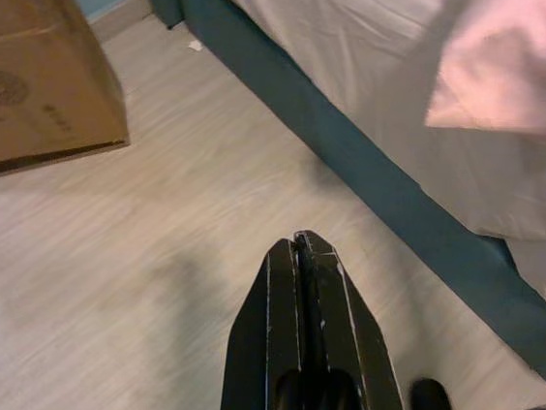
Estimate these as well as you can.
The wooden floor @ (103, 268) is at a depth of 777 millimeters.
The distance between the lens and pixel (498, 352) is 712 millimeters.
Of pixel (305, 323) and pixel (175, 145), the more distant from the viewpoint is pixel (175, 145).
